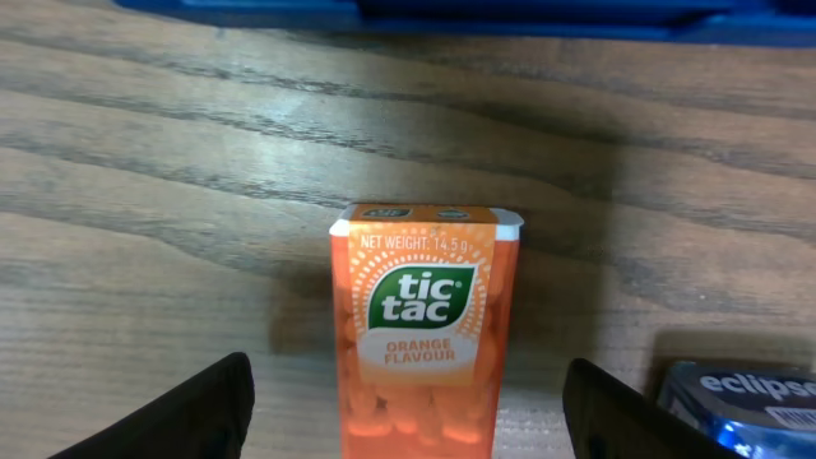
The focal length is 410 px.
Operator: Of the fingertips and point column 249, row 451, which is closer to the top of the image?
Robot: The fingertips
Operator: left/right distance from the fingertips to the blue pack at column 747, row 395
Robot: Right 7.9 cm
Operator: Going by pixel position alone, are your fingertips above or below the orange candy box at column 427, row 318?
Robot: Below
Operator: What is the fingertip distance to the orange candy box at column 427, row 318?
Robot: 2.0 cm
